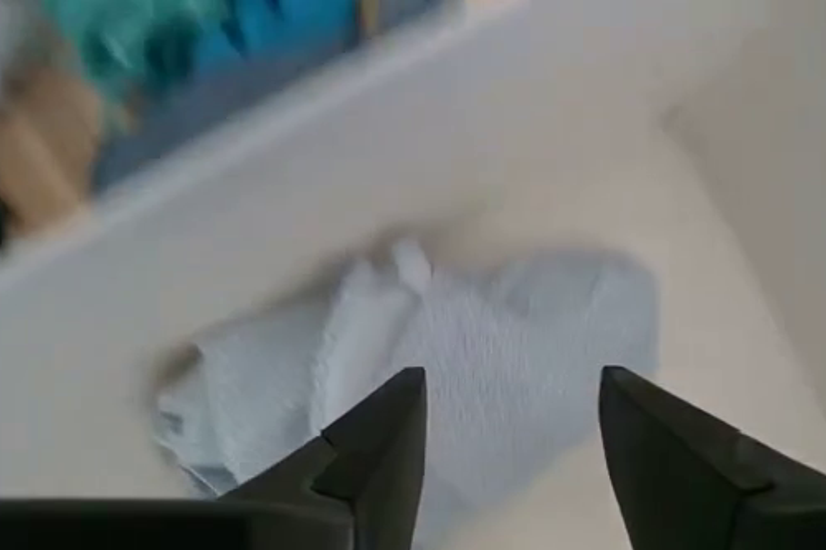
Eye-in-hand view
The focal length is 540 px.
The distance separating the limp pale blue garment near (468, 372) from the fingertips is 15.8 cm.
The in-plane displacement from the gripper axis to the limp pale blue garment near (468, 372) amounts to 0.6 cm to the left and 7.2 cm down.
